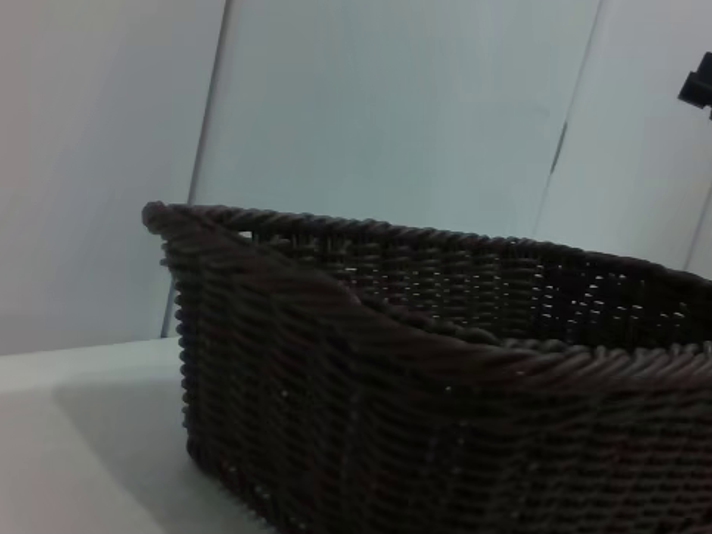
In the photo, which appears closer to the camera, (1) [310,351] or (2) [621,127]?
(1) [310,351]

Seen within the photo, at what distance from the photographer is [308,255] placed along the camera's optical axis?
0.505 metres

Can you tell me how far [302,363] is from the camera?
0.364 m

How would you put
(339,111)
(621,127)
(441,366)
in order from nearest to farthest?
(441,366)
(339,111)
(621,127)

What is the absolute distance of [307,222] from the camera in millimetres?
501

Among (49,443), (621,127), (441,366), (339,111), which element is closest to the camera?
(441,366)

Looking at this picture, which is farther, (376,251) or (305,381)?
(376,251)

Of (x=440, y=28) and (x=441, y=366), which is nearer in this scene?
(x=441, y=366)

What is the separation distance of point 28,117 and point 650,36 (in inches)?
23.74

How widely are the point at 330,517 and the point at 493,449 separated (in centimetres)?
8.7

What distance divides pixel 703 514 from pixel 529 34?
40.6cm

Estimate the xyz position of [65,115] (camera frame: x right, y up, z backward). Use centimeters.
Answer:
(-16.0, 8.4, -49.0)

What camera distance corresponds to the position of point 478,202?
75.8 cm

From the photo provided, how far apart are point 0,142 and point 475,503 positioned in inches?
12.14

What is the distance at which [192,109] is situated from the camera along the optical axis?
0.541 metres

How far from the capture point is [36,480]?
403 mm

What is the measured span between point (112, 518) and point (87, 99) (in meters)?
0.234

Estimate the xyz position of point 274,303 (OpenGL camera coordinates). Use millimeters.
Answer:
(-33, -15, -365)

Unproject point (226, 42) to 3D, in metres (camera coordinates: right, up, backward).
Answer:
(-0.078, 0.136, -0.539)

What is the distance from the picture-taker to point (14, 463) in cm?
41.1

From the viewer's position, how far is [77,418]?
1.540ft

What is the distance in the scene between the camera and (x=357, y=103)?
623mm

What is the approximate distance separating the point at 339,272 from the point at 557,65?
350mm
